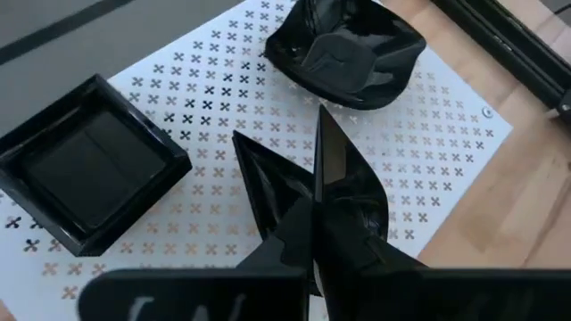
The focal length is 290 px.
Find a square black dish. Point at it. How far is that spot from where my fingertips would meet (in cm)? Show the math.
Where the fingertips would meet: at (314, 214), depth ≈ 11.0 cm
Square black dish: at (92, 163), depth ≈ 13.9 cm
Forward = object depth − fingertip depth = 13.9 − 11.0 = 2.9 cm
Right of the fingertips ≈ -10.5 cm
Down from the fingertips ≈ -1.9 cm
Straight-line distance = √(forward² + right² + down²) = √(2.9² + (-10.5)² + (-1.9)²) = 11.1 cm
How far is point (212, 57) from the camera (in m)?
0.197
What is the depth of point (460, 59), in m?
0.428
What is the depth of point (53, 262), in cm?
14.6
